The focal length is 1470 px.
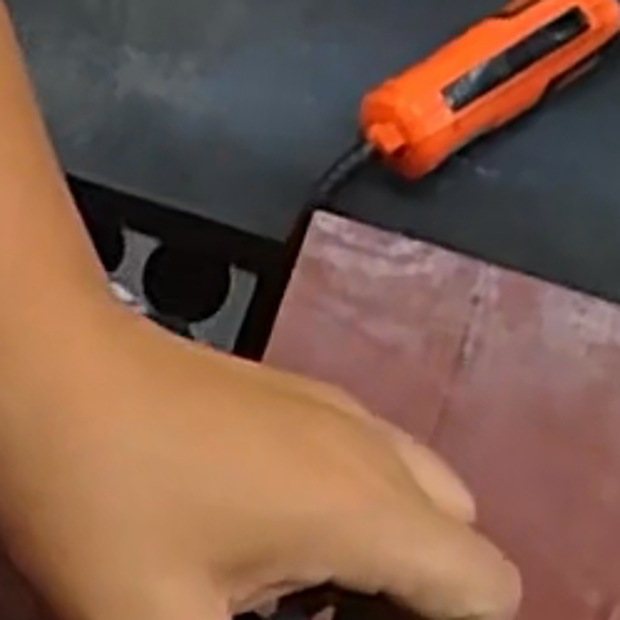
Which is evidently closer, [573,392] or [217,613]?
[217,613]

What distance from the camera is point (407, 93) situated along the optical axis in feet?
1.913

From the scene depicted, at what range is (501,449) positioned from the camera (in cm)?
55.7

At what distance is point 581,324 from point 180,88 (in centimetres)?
21.0

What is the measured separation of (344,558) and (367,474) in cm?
2.0

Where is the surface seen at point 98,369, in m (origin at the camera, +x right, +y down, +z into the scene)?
(-0.048, 0.013, 0.334)

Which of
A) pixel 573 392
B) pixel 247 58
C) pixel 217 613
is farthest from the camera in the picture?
pixel 247 58

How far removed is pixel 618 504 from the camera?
1.805 ft

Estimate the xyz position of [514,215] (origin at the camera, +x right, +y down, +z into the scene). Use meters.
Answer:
(0.087, -0.040, 0.623)

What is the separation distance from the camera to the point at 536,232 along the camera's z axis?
62.0cm

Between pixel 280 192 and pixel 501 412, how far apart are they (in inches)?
5.35

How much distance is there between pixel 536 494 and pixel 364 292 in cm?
10.0

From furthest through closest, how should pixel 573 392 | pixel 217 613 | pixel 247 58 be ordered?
pixel 247 58 → pixel 573 392 → pixel 217 613

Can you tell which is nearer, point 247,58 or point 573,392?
point 573,392

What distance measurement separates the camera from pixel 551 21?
0.580m

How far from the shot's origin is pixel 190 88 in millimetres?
645

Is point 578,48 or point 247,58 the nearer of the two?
point 578,48

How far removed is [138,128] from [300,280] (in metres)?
0.120

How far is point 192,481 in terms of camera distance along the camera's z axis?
0.323m

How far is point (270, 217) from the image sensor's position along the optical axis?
0.619 metres

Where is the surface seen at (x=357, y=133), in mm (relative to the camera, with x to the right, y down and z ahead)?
(20, -75, 616)

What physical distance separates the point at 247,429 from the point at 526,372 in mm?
248

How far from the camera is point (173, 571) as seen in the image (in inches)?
12.58
